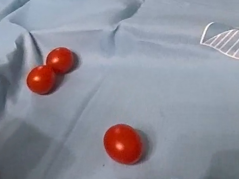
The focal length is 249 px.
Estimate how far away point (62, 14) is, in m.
0.29
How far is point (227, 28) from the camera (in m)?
0.20
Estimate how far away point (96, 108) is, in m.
0.21
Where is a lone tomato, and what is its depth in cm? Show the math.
Location: (122, 144)
Edges: (103, 144), (144, 144)
Span in pixels = 144 - 103 = 41 px
Physical span ≈ 2.8 cm
Distance = focal length * physical span / span in pixels = 249 * 2.8 / 41 = 17.0 cm
